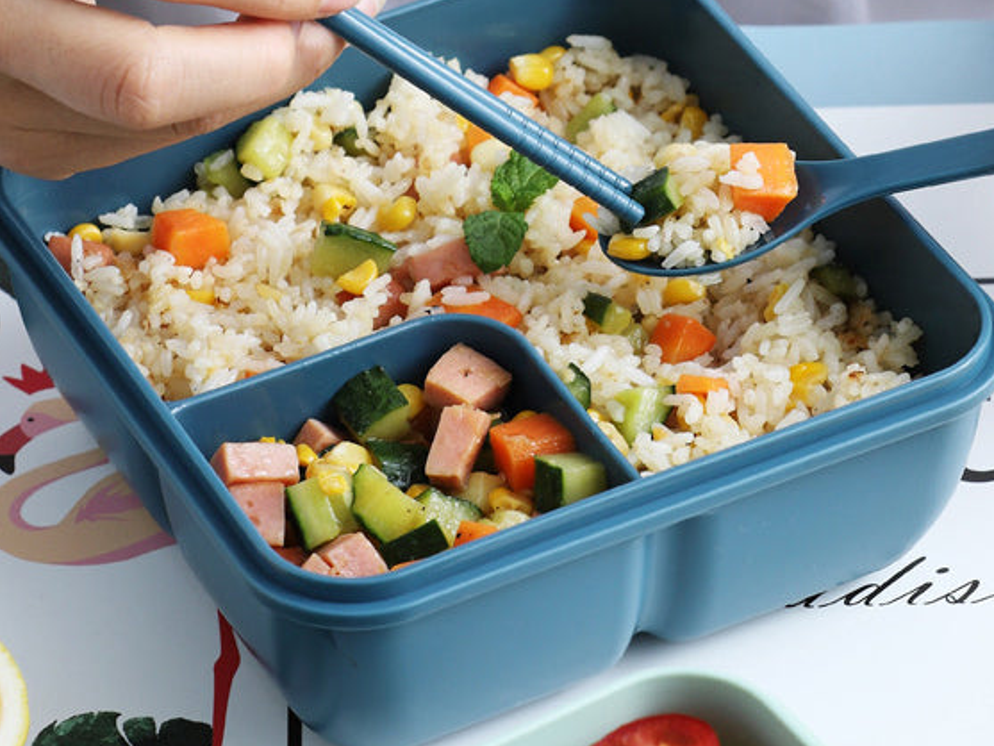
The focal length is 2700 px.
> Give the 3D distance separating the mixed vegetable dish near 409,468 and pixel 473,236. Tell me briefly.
Around 82 mm.
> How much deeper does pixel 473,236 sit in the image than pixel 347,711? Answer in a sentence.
I'd say 106 mm.
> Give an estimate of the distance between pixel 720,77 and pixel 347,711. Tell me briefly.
Roughly 240 mm.
